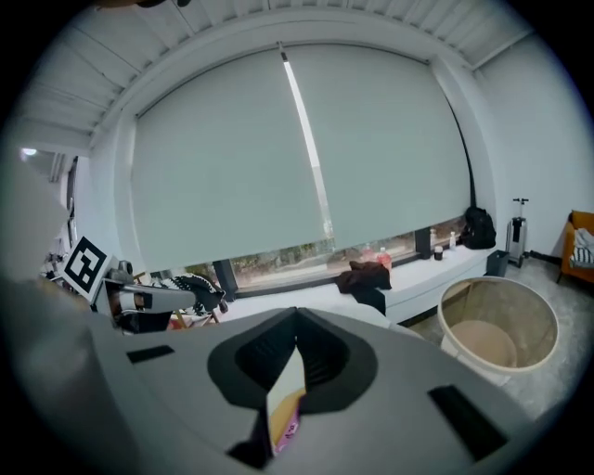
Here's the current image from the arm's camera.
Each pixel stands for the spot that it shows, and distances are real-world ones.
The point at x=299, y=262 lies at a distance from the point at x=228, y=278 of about 583 mm.
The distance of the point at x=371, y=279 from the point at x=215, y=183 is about 1170 mm.
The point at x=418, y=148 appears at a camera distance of 779 mm.
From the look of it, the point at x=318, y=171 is 811 mm from the camera.
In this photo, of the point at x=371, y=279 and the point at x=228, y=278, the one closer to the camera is the point at x=371, y=279.
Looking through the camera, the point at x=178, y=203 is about 844 mm away.
